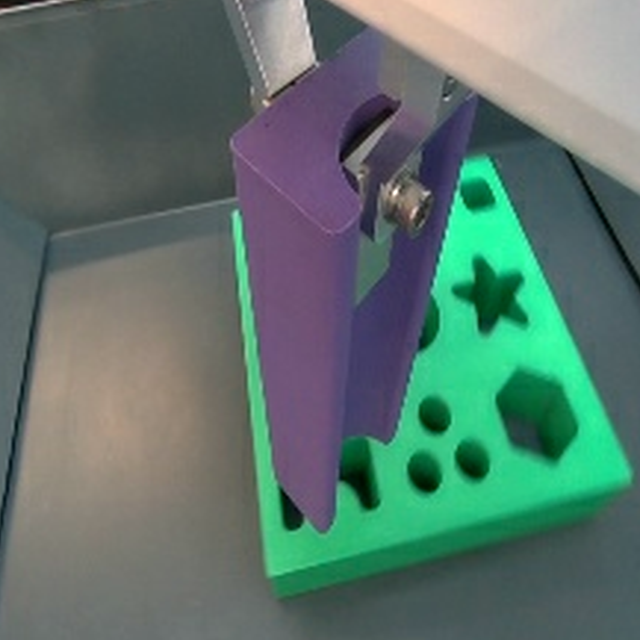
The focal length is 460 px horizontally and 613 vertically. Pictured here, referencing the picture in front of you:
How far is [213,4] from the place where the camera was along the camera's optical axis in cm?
38.5

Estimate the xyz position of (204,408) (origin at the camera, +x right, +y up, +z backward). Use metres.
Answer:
(-0.093, -0.054, -0.367)

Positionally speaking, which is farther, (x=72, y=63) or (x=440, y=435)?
(x=72, y=63)

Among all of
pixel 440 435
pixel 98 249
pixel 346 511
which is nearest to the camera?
pixel 346 511

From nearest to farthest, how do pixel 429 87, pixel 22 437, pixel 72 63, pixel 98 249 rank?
pixel 429 87, pixel 22 437, pixel 72 63, pixel 98 249

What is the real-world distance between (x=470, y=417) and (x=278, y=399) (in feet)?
0.59

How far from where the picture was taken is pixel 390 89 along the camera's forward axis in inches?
4.65

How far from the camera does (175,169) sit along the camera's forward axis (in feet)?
1.47

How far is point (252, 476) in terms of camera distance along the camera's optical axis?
1.123 feet

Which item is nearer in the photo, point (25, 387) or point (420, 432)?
point (420, 432)

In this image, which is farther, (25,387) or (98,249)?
(98,249)

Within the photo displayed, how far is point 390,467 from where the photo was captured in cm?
29.1

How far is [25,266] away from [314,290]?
0.41 metres

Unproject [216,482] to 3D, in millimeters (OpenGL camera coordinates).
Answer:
(-78, -92, -340)

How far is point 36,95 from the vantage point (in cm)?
39.2

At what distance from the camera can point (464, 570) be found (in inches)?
12.22

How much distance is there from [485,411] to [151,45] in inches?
13.64

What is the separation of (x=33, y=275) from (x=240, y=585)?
11.59 inches

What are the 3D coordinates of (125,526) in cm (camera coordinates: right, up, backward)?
(-14.2, -11.3, -32.7)

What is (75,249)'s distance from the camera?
44.6cm

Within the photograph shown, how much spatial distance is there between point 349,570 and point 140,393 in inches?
7.95

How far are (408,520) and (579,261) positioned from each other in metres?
0.27

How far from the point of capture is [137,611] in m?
0.30
